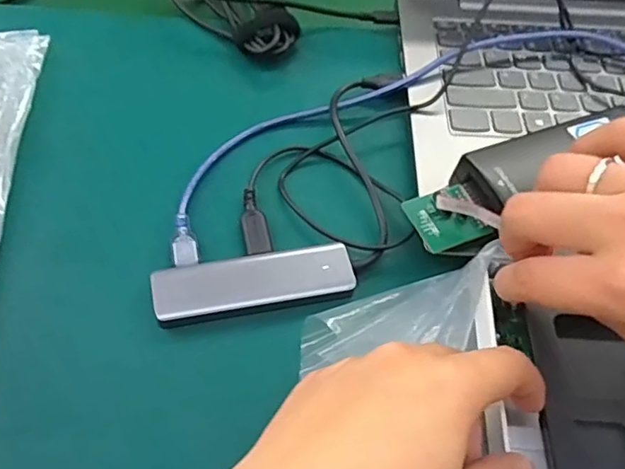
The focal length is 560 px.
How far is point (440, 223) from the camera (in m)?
0.280
